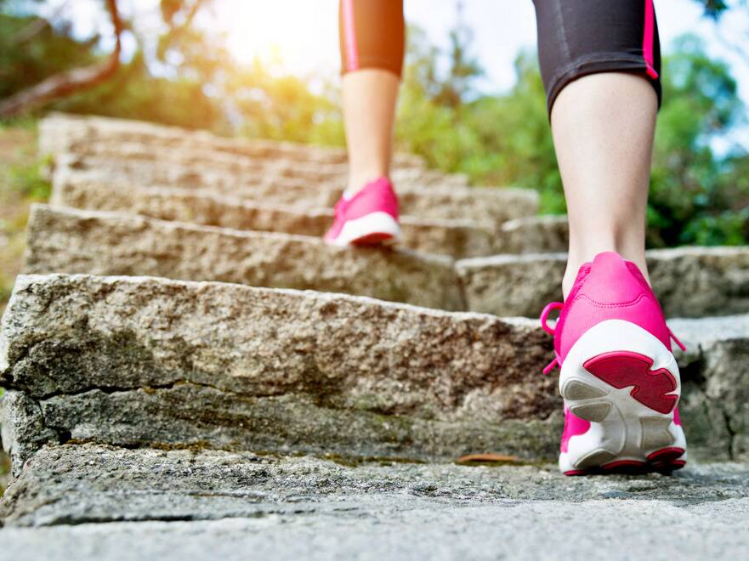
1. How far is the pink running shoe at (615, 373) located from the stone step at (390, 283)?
It's about 45.7 cm.
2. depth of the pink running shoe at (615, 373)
66.3 cm.
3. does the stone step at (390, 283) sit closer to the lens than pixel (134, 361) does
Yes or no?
No.
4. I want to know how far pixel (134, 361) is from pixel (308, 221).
Best guess: 67.7 cm.
